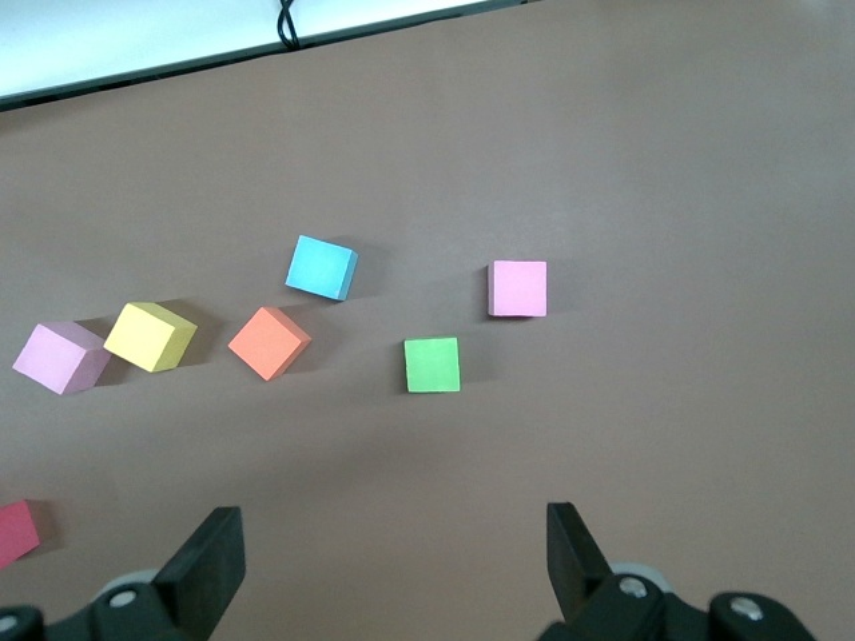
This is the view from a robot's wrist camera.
In the camera's view, should the gripper head right or left to get from the pink block at (517,281) to the light blue block at (322,267)?
a: left
b: right
a: left
Which way would you flick the light blue block at (322,267), right or left from the camera's view, to shrink its gap to the pink block at (517,281)?
a: right
b: left
a: right
